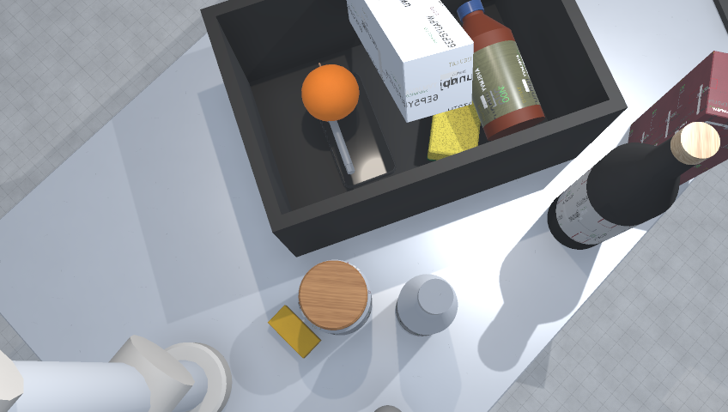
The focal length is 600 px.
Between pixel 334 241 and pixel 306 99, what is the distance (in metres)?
0.177

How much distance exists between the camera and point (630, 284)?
1.383 metres

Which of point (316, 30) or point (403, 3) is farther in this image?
point (316, 30)

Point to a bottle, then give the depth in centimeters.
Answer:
[429, 302], 51.4 centimeters

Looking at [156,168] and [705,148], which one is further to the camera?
[156,168]

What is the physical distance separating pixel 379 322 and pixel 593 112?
0.343 meters

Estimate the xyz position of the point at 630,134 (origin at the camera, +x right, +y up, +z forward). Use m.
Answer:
(0.343, 0.092, 0.778)

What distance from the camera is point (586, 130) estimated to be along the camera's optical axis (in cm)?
65.1

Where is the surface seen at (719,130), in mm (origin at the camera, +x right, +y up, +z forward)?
(352, 75, 599)

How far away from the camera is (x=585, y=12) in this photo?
0.826 m

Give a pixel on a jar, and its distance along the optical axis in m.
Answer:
(335,298), 0.625 m

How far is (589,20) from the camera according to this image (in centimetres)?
82.3

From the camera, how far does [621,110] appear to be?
61.7 cm

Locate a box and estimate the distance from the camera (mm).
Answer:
[416,53], 528 mm

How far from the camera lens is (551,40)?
2.293 feet

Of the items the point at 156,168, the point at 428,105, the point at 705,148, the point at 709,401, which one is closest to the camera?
the point at 705,148

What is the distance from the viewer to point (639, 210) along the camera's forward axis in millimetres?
562

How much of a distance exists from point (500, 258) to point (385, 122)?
229mm

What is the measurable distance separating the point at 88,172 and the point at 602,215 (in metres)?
0.631

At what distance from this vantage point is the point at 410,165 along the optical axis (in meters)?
0.780
